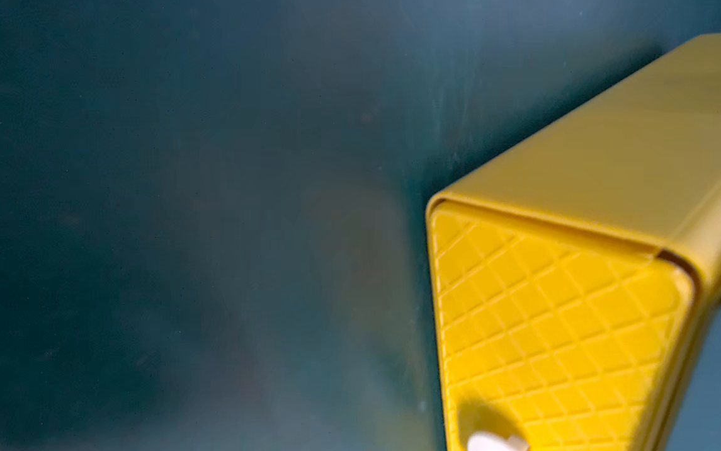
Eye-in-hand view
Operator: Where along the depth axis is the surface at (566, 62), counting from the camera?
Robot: I'd say 6.4 in.
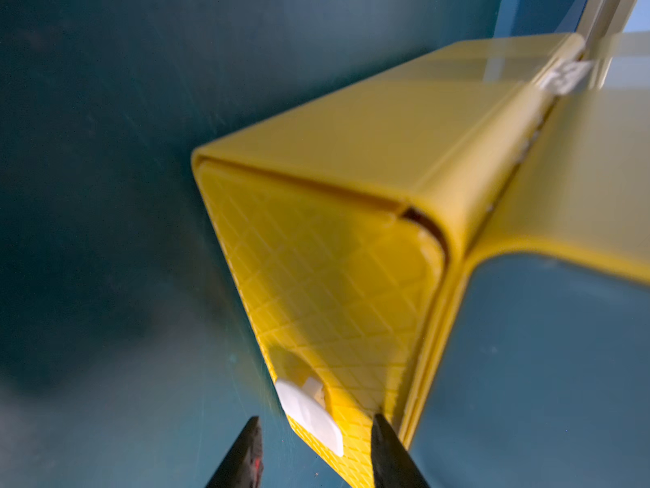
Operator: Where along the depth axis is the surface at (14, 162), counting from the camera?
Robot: I'd say 2.1 in.
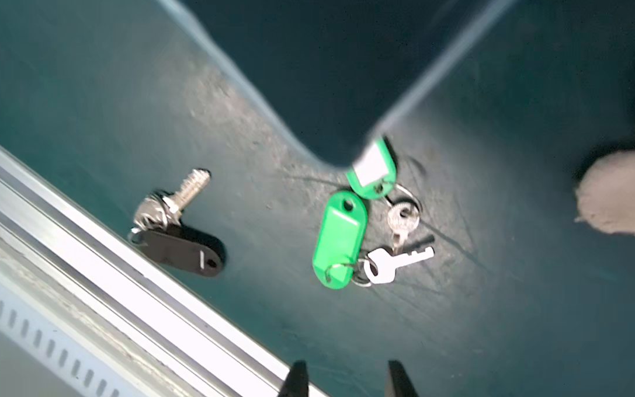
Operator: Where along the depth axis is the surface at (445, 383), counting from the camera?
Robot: I'd say 8.1 in.
